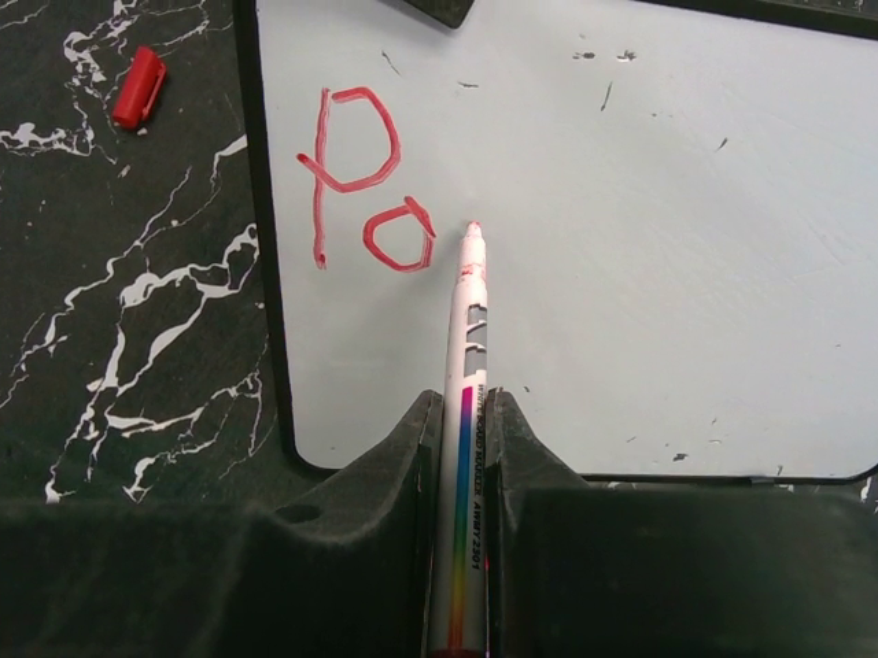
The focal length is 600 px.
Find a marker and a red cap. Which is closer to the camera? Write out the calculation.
Marker: at (453, 538), depth ≈ 11.1 cm
Red cap: at (146, 74), depth ≈ 30.3 cm
Compare the depths: 11.1 < 30.3
Answer: marker
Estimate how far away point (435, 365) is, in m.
0.233
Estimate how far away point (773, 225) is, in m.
0.203
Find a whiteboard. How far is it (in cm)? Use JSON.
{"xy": [771, 198], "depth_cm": 19.6}
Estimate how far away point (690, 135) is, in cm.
17.9
